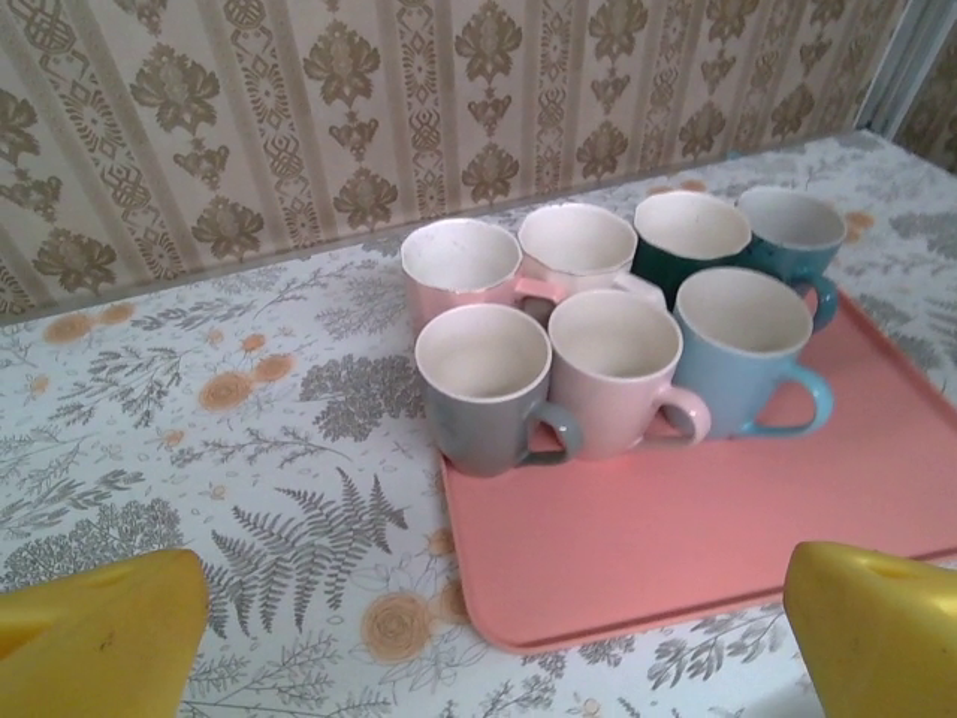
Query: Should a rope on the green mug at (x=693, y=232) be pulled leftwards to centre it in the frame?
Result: yes
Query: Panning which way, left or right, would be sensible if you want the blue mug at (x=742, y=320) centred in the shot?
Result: right
